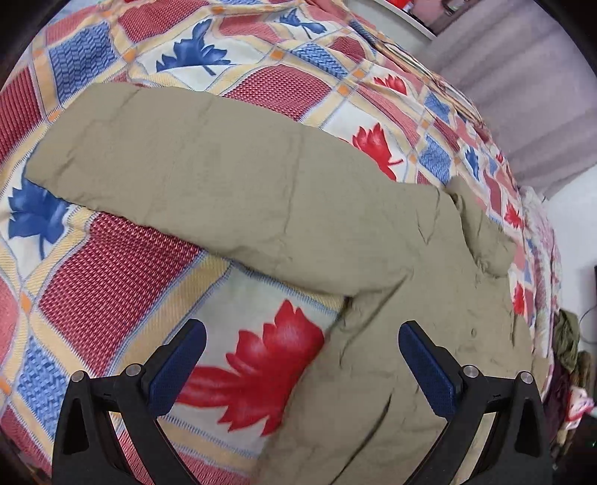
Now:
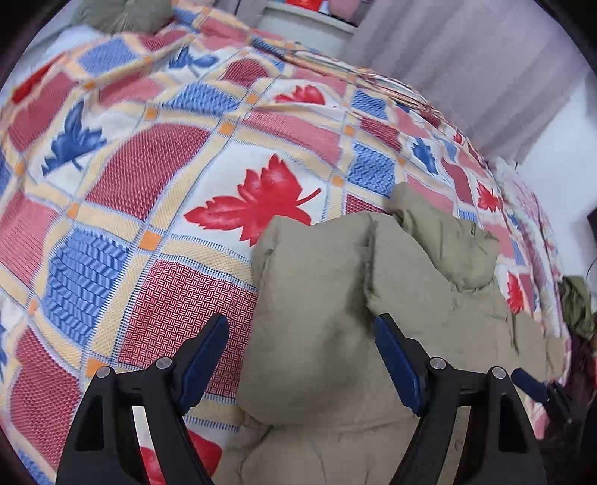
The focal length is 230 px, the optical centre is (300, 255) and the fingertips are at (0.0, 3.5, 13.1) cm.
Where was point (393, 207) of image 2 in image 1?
[449, 191]
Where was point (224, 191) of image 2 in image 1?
[343, 136]
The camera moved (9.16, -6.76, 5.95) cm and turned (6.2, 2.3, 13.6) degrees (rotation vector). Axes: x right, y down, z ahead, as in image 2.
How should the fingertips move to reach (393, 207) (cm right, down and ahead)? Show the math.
In image 1: (449, 191)
Lens distortion: too large to triangulate
Depth ≈ 29.9 cm
Right of the camera ≈ 12.9 cm
Down from the camera ≈ -6.6 cm
From the fingertips = (right, down, depth) − fingertips = (12.9, -6.6, 29.9) − (0.0, 3.5, 13.1) = (12.9, -10.1, 16.8) cm
Between the fingers? no
